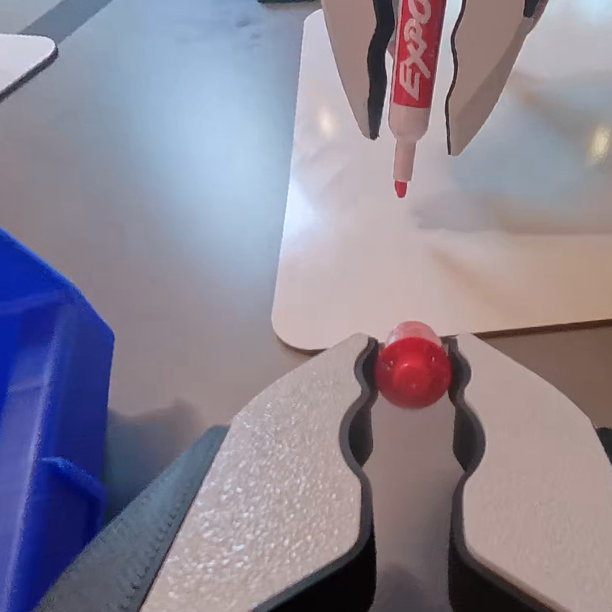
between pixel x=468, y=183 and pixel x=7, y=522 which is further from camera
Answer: Pixel x=468, y=183 is the more distant one.
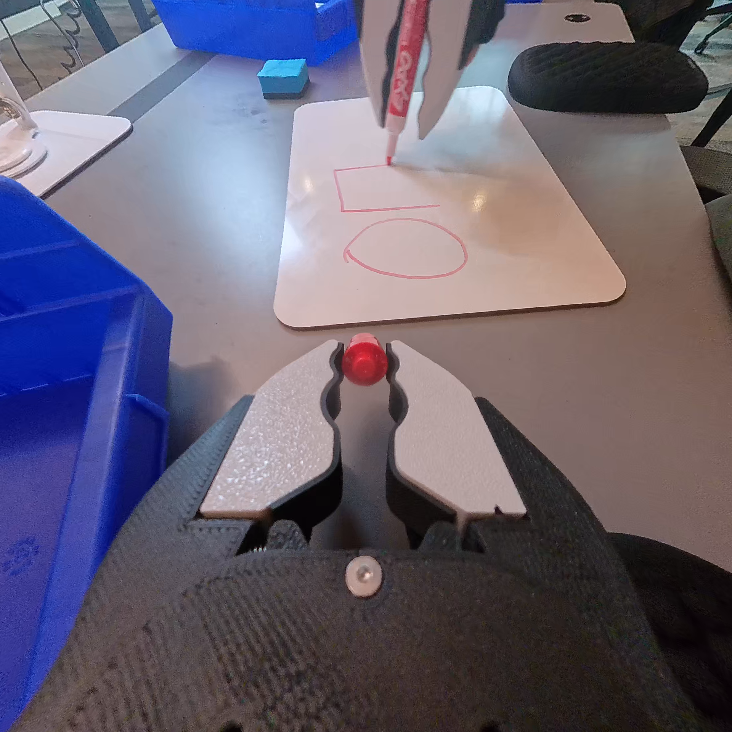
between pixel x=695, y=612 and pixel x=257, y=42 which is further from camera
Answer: Pixel x=257, y=42 is the more distant one.
